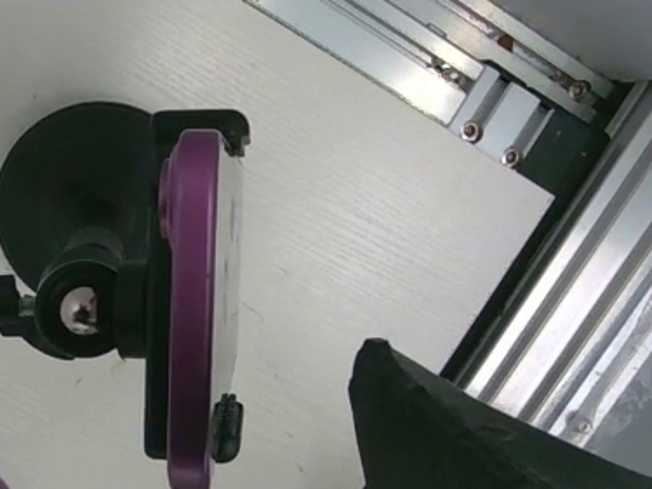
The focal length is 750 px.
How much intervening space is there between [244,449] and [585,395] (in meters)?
0.208

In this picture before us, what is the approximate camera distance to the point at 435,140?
1.405 ft

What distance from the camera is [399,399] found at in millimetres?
122

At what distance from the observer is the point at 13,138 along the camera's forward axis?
1.206 feet

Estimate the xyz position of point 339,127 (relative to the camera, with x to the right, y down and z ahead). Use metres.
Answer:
(0.006, -0.062, 0.413)

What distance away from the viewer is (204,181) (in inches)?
5.43

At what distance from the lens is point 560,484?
83 mm

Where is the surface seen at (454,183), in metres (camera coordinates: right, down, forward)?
(0.068, -0.033, 0.436)

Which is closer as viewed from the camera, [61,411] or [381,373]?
[381,373]

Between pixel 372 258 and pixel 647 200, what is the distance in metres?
0.164

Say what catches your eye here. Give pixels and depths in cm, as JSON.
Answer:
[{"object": "stand", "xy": [68, 197], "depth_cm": 36.9}, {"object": "purple phone", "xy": [197, 312], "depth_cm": 13.9}]

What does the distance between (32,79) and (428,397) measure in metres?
0.320

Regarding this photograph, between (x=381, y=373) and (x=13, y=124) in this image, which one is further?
(x=13, y=124)

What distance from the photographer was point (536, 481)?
0.084 m

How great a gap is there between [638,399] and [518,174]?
165 millimetres

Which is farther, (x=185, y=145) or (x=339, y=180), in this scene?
(x=339, y=180)

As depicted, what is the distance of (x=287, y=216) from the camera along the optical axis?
16.33 inches

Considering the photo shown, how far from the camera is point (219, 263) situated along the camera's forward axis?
14.7cm
